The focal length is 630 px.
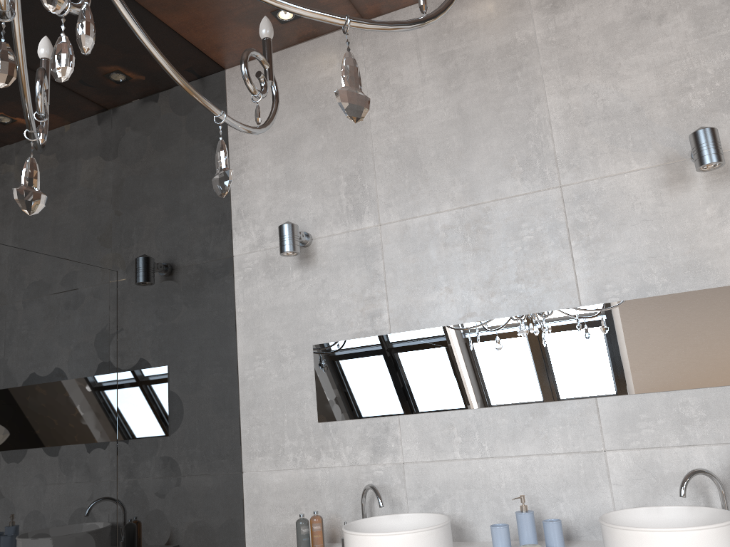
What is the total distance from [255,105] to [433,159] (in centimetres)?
114

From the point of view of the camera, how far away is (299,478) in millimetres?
3052

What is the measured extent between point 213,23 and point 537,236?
1967 mm

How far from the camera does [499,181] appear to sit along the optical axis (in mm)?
2907

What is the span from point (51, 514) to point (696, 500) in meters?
2.33

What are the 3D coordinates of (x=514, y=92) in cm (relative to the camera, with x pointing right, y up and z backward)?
(70, 84, -295)

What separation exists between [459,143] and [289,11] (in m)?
2.09

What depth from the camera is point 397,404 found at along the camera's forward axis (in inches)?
115

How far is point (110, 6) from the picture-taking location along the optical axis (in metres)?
2.87

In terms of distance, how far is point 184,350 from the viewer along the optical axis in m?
2.94

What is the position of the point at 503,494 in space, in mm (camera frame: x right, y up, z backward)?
(584, -933, -2665)

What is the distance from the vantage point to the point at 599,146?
2752 mm

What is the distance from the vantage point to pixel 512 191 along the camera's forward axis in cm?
287

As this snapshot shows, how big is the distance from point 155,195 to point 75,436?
1150 mm

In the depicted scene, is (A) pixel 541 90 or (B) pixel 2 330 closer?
(B) pixel 2 330

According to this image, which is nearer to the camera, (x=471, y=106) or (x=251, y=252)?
(x=471, y=106)

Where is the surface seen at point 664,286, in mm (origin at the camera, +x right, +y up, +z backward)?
(1208, -53, -2554)

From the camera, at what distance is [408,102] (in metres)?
3.17

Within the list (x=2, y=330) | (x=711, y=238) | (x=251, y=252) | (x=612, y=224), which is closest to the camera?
(x=2, y=330)

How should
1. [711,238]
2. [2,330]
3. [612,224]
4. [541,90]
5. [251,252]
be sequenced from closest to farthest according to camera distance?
[2,330] < [711,238] < [612,224] < [541,90] < [251,252]

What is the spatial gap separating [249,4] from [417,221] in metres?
1.37

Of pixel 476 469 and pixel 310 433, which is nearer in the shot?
pixel 476 469

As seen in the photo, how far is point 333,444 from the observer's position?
9.88ft
